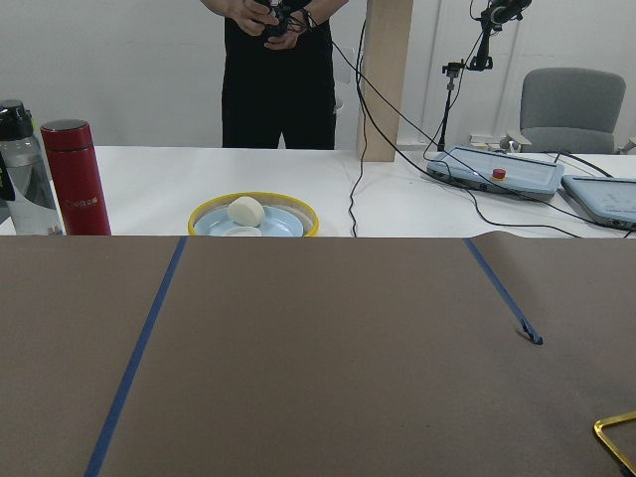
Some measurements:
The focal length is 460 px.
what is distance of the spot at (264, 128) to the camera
148.0 centimeters
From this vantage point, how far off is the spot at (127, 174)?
108.4 centimeters
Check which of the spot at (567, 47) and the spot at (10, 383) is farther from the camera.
the spot at (567, 47)
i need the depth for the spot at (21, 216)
68.5 centimeters
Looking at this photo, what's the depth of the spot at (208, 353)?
44.1 centimeters
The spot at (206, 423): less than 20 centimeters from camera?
no
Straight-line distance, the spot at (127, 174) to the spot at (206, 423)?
85.3 centimeters
